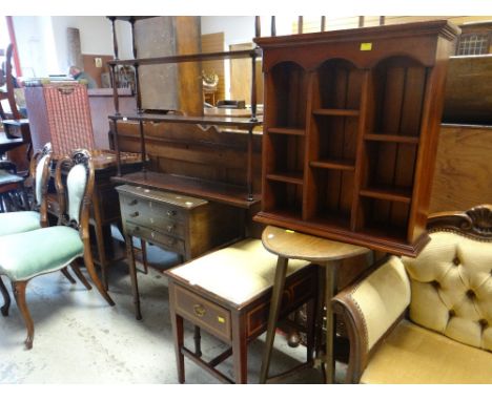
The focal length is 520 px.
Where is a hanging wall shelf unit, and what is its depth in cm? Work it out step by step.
Location: (354, 132)
Edges: (335, 239), (371, 27)
Size in the image = sqrt((371 - 335)^2 + (239 - 27)^2) = 215 px
Real size: about 80.0 cm
Distance from the camera = focal length * real size / size in the image = 520 * 80.0 / 215 = 193.5 cm
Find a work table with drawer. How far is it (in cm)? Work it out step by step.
Location: (175, 224)
Edges: (122, 222), (243, 226)
Size in the image = sqrt((243 - 122)^2 + (226 - 222)^2) = 121 px
Real size: about 58.7 cm
Distance from the camera = focal length * real size / size in the image = 520 * 58.7 / 121 = 252.3 cm
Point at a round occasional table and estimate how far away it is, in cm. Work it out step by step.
Location: (327, 282)
Edges: (308, 236), (325, 381)
Size in the image = sqrt((325 - 308)^2 + (381 - 236)^2) = 146 px
Real size: about 53.7 cm
Distance from the camera = focal length * real size / size in the image = 520 * 53.7 / 146 = 191.3 cm
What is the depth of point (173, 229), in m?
2.485
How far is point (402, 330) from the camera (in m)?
1.989
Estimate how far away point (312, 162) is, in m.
1.969
